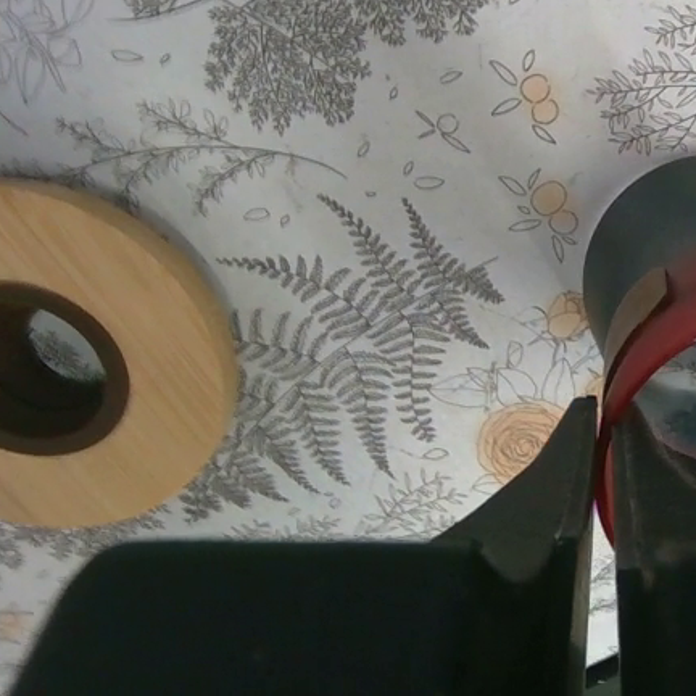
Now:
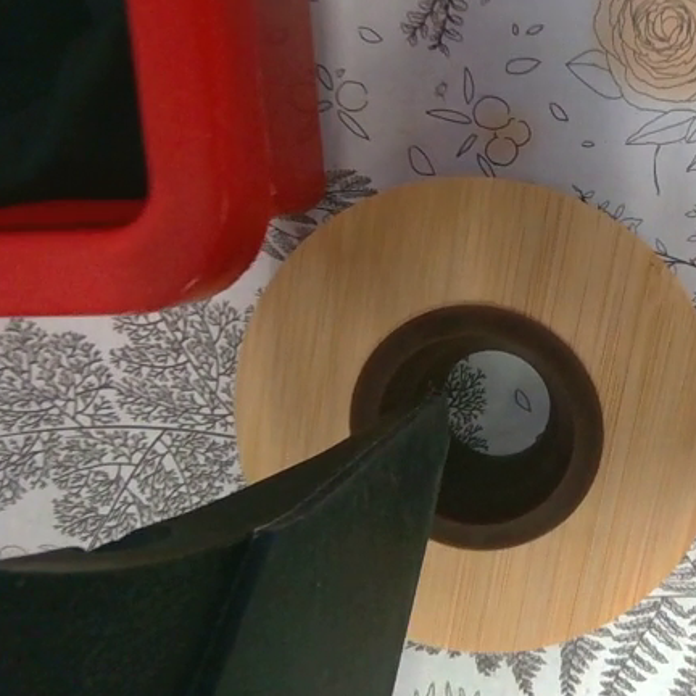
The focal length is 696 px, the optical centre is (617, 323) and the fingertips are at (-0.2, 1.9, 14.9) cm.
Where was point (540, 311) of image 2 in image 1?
out of view
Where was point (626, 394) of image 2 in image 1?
[80, 285]
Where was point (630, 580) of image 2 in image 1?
[204, 391]
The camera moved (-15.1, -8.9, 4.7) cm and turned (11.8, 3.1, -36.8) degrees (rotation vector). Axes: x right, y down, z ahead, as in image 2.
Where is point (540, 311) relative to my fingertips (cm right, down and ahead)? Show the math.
Same point in image 1: out of view, so can't triangulate
Depth ≈ 16.1 cm
Right of the camera = (x − centre x) × depth / focal length = (540 − 617) × 16.1 / 696 = -1.8 cm
Down from the camera = (y − centre y) × depth / focal length = (311 − 323) × 16.1 / 696 = -0.3 cm
Offset = (right, down, depth) − fingertips = (-1.8, -0.3, 16.1) − (-0.2, 1.9, 14.9) = (-1.6, -2.2, 1.2) cm
Is that point where the fingertips would close? no
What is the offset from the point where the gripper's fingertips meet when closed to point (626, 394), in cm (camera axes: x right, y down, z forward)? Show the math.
Same point in image 1: (80, 285)
Lens distortion: small
Corrected for the turn = (80, 285) rotated by (-11.8, -3.1, 36.8) degrees = (131, 92)
Disparity in x = 131 − 626 = -495 px
Pixels from centre = 131 − 617 = -486 px
Depth = (focal length × move right − pixels from centre × move ahead) / disparity = (696 × (-15.1) − (-486) × 4.7) / (-495) = (-10509.6 − (-2284.2)) / (-495) = -8225.4 / (-495) = 16.6 cm
Right of the camera = (x − centre x) × depth / focal length = (626 − 617) × 16.6 / 696 = 0.2 cm
Down from the camera = (y − centre y) × depth / focal length = (394 − 323) × 16.6 / 696 = 1.7 cm
Offset = (right, down, depth) − fingertips = (0.2, 1.7, 16.6) − (-0.2, 1.9, 14.9) = (0.4, -0.2, 1.7) cm
Is that point where the fingertips would close? maybe
